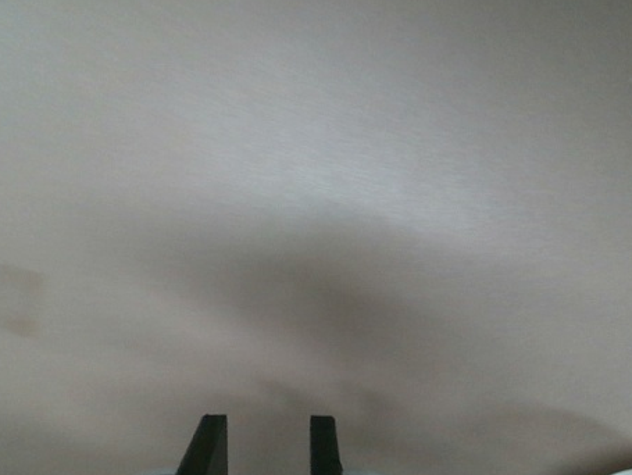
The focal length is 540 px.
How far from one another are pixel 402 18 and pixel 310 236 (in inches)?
3.66

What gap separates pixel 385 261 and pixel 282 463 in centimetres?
9.7

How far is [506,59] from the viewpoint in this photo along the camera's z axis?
0.693 feet

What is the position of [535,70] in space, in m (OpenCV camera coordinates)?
(0.085, -0.065, 0.211)

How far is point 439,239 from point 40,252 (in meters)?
0.168

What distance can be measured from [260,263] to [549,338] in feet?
0.398

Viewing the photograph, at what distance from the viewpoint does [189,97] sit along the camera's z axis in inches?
8.58

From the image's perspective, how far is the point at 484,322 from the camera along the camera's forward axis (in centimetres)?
22.0

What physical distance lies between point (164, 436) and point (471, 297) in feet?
0.471

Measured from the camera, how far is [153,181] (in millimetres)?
221

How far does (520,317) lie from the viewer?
0.220m

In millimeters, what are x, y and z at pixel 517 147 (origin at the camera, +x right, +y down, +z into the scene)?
(79, -35, 214)

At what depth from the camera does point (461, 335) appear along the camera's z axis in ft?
0.726

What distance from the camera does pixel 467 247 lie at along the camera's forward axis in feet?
0.716

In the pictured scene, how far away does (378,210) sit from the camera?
21.8 centimetres

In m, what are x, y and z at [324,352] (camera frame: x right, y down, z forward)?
(0.003, 0.048, 0.225)

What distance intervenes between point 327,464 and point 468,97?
14.9 centimetres

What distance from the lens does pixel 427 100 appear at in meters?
0.214
